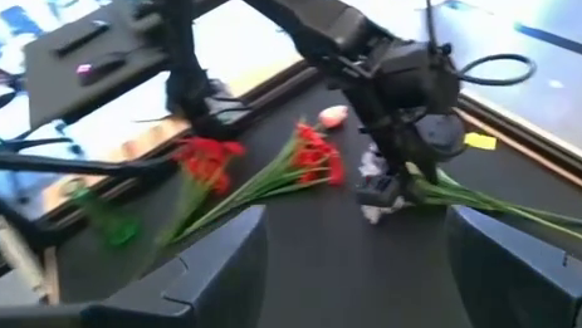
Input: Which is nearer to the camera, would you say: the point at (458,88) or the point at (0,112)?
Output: the point at (458,88)
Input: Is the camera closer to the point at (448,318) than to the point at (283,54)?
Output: yep
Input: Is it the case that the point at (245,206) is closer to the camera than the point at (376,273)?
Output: nope
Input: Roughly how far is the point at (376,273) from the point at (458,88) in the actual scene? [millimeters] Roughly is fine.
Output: 255 mm
